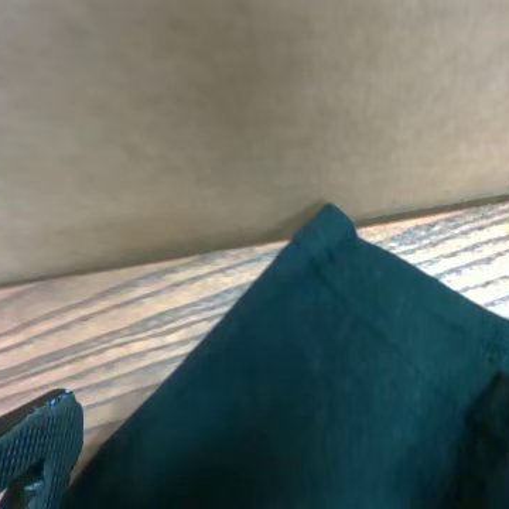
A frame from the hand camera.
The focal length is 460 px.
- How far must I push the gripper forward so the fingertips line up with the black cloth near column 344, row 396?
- 4.7 cm
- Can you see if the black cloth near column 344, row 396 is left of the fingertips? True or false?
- False
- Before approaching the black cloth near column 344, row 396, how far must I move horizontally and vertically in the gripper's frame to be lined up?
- Right 1.5 cm, then down 3.8 cm
